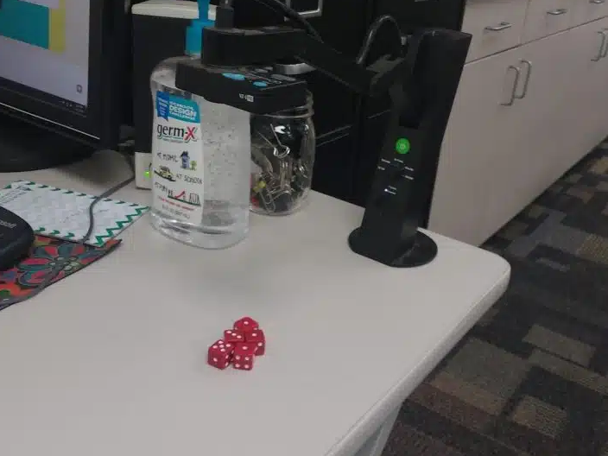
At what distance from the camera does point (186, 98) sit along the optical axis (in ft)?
1.98

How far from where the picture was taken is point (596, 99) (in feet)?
8.76

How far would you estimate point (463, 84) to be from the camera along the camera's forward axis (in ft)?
5.13

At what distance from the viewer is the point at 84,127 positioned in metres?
0.71

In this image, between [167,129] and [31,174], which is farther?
[31,174]

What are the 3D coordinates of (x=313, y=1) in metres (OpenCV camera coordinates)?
(0.01, -0.32, 1.01)

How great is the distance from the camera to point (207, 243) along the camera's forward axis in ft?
2.15

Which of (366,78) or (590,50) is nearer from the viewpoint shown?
(366,78)

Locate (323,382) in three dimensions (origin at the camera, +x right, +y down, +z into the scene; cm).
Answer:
(1, 10, 48)

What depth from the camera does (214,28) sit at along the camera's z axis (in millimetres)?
475

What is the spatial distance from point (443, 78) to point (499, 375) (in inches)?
46.1

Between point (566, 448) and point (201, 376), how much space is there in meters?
1.16

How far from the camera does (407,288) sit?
608mm

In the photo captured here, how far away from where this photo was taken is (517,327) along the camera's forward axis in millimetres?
1805

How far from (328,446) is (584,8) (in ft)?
6.61

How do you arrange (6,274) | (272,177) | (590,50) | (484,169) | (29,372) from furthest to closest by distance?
(590,50) > (484,169) > (272,177) > (6,274) > (29,372)

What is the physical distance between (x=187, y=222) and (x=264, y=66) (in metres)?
0.16

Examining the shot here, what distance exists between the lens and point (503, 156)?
1983mm

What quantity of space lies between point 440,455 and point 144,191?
0.90 metres

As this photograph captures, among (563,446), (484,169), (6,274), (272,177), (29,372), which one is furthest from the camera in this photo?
(484,169)

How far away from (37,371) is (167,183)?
0.22 meters

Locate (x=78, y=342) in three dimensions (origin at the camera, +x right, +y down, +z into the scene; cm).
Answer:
(-16, 8, 51)
